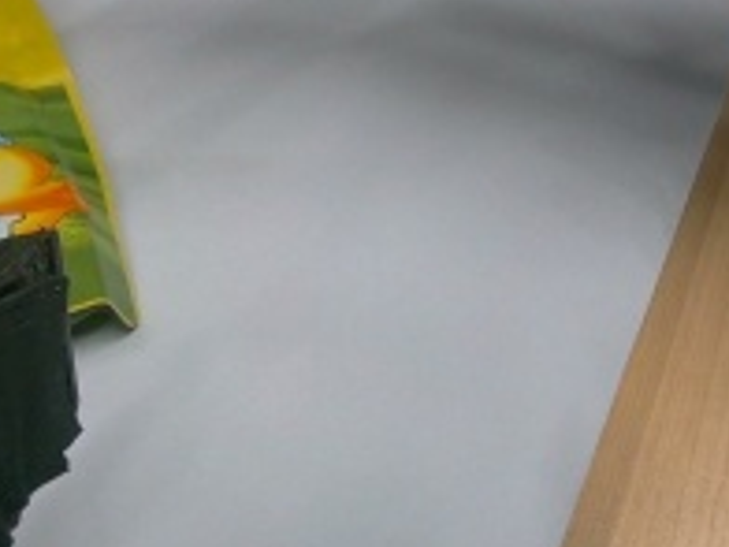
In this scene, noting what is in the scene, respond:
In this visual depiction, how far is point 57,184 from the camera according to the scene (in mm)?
202

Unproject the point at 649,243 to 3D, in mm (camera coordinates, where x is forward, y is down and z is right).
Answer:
(226, -8, 80)

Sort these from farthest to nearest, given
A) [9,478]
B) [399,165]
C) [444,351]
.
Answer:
[399,165] > [444,351] > [9,478]

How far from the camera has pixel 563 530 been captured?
162 mm

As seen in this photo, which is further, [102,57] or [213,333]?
[102,57]

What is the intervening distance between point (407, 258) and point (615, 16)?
177 millimetres

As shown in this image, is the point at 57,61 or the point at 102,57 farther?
the point at 102,57

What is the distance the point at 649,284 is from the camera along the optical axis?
21.4cm

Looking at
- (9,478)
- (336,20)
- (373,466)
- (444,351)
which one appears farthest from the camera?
(336,20)

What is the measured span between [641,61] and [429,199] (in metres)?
0.124

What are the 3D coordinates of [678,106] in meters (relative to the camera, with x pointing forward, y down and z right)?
(0.280, -0.059, 0.110)

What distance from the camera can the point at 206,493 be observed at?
16.2 centimetres

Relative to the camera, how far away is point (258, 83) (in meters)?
0.274

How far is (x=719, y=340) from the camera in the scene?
0.229 m

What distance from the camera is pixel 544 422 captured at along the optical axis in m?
0.180

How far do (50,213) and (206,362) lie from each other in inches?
2.07

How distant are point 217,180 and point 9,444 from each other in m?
0.161

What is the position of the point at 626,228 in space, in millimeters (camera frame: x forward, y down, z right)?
(230, -13, 75)

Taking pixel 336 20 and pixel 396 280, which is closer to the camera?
pixel 396 280

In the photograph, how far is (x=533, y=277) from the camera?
21.3cm

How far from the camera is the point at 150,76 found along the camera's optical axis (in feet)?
0.901

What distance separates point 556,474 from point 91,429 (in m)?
0.098

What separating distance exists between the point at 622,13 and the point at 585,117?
0.284 ft
